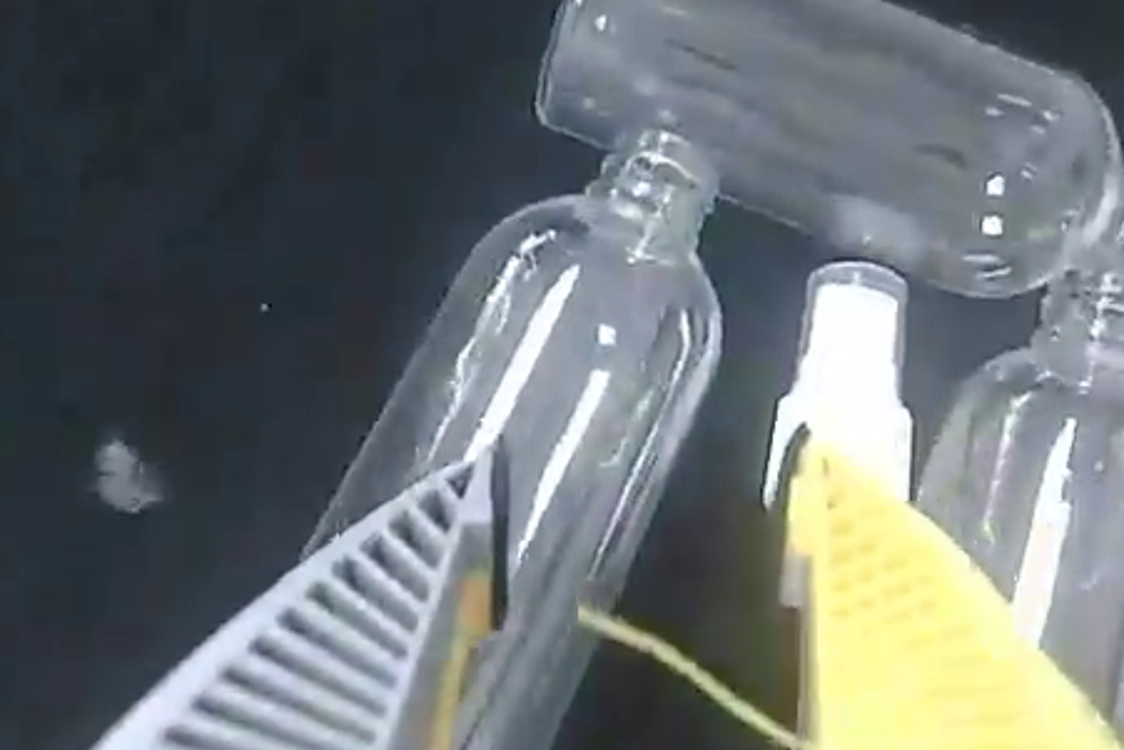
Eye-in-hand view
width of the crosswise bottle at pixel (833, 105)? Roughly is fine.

About 4 cm.

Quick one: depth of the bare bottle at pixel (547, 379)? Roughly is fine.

About 16 cm.

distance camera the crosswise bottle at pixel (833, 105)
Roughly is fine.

About 18 cm.

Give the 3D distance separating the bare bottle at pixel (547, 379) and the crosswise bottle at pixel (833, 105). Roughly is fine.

About 6 cm.

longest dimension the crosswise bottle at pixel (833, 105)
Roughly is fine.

About 9 cm.

